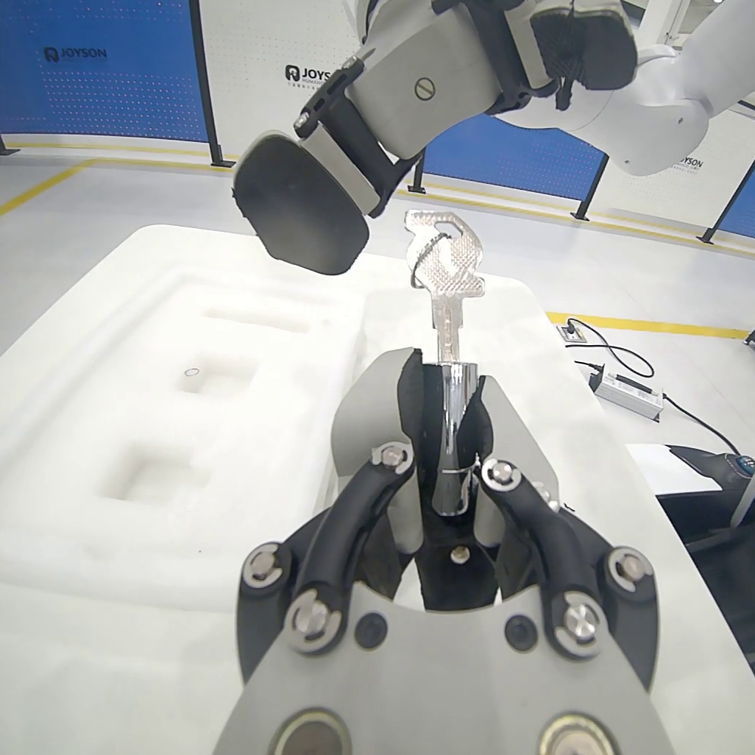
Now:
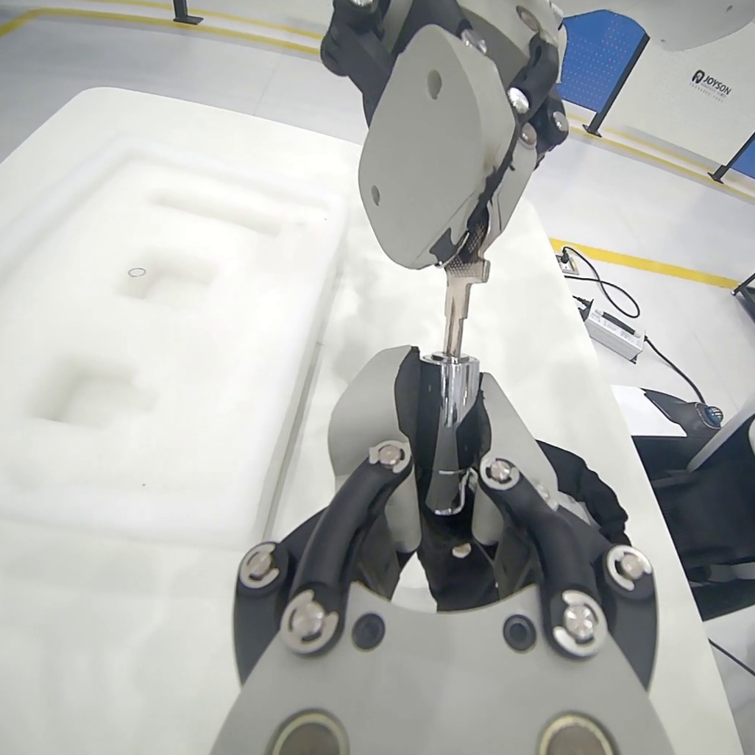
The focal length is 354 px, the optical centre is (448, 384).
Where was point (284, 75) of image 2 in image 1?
hidden
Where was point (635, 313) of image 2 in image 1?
[649, 372]
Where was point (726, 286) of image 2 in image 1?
[737, 337]
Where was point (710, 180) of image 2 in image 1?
[700, 243]
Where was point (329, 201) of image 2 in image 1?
[349, 303]
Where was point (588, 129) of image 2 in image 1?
[576, 216]
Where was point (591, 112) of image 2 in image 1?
[576, 202]
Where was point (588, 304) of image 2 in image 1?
[600, 368]
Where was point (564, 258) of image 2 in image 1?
[570, 329]
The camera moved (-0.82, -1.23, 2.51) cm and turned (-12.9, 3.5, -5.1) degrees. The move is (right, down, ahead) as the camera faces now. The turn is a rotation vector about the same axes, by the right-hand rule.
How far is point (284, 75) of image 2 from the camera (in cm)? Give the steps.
In image 1: hidden, so can't triangulate
Depth by eye ≈ 180.9 cm
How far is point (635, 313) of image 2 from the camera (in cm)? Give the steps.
In image 1: (649, 372)
Lens distortion: small
Corrected for the turn = (649, 372) rotated by (12.9, -3.5, 5.1) degrees = (630, 309)
Disparity in x = 630 - 635 = -5 px, too small to triangulate
Depth by eye ≈ 156.1 cm
